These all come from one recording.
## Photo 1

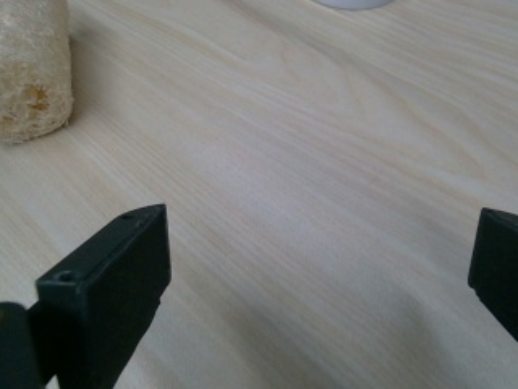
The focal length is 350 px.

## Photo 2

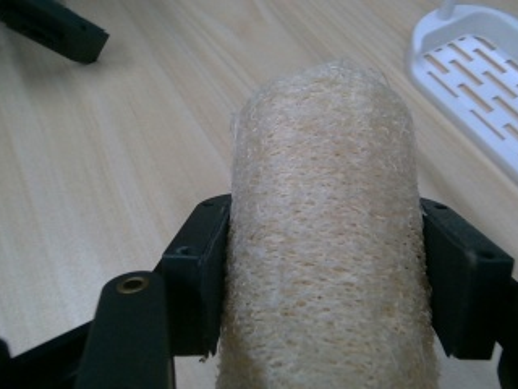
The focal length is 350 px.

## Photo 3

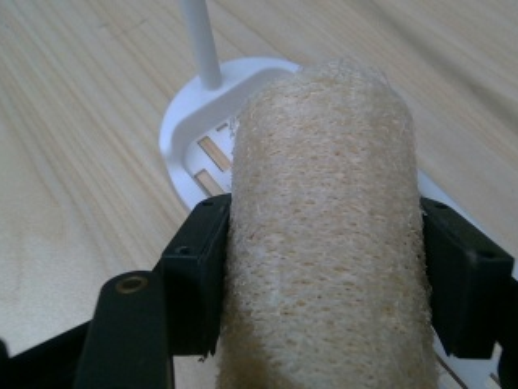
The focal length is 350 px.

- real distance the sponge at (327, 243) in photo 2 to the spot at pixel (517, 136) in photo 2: 16 cm
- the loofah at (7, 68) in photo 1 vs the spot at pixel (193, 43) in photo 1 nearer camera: The loofah at (7, 68) in photo 1
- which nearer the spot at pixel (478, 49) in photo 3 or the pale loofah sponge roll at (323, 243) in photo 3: The pale loofah sponge roll at (323, 243) in photo 3
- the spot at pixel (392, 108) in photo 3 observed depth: 7 cm
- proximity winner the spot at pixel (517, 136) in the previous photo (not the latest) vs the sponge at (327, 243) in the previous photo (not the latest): The sponge at (327, 243) in the previous photo (not the latest)
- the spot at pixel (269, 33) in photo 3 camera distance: 16 cm
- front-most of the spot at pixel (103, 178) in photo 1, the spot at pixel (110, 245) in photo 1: The spot at pixel (110, 245) in photo 1
